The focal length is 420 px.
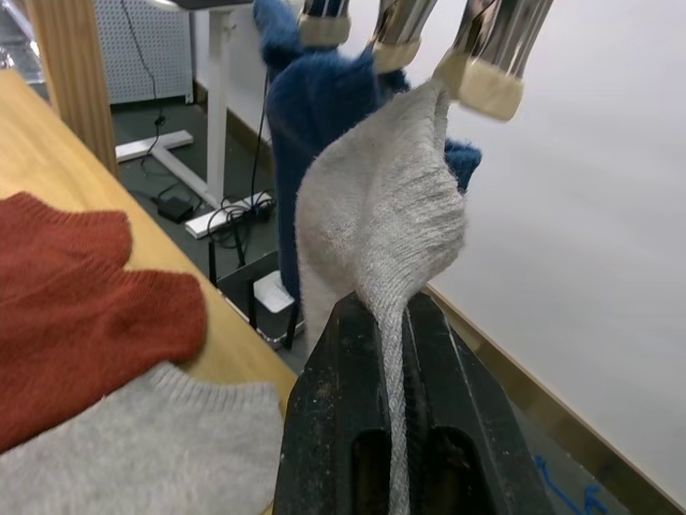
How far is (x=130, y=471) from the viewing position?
0.182 meters

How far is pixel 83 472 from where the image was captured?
178 millimetres

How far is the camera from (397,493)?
63 millimetres

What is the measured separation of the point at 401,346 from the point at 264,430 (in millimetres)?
159

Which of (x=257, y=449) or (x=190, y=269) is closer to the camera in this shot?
(x=257, y=449)

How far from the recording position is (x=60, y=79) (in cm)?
35.9

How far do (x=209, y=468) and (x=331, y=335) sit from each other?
0.514ft

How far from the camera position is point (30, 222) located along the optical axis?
26.6cm

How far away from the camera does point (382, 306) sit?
7.2 centimetres

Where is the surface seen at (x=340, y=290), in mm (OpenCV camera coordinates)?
(-1, 8, 97)

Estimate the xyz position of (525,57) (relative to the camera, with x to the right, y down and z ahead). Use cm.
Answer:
(3.7, -4.1, 8.5)

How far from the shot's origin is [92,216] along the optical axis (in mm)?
283

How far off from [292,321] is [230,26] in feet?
2.267

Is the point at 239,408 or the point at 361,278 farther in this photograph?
the point at 239,408

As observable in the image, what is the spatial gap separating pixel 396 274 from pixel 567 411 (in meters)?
1.019

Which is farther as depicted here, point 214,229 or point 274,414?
point 214,229

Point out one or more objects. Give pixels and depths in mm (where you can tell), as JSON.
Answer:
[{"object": "blue sock", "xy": [323, 118]}, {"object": "clip", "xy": [478, 81], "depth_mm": 84}]

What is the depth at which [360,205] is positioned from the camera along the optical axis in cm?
9.3
